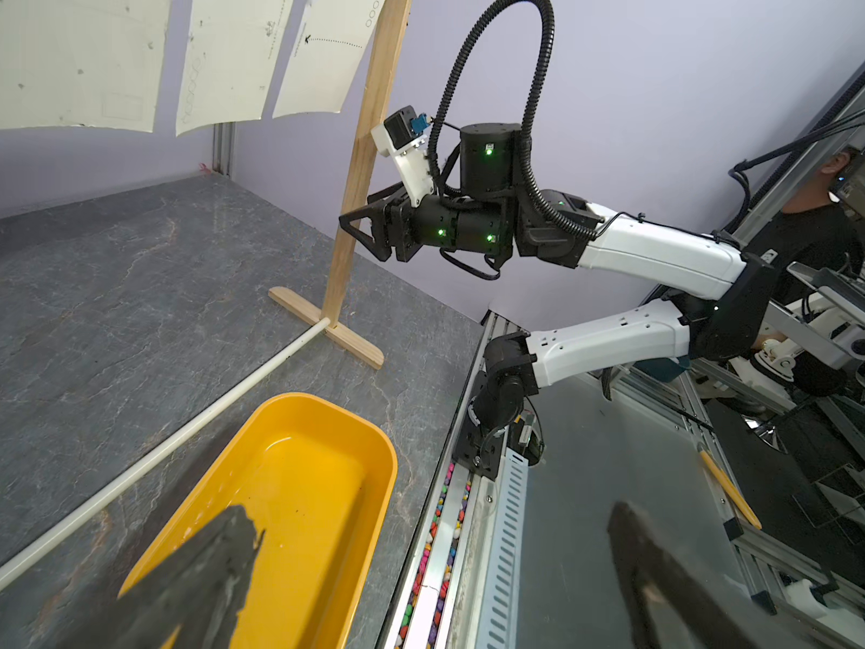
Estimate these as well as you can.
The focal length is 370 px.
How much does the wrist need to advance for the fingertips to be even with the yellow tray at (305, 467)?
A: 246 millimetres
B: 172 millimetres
A

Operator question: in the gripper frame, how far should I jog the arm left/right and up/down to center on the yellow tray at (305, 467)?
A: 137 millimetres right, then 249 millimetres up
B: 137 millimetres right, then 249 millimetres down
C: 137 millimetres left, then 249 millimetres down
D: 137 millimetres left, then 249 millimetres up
C

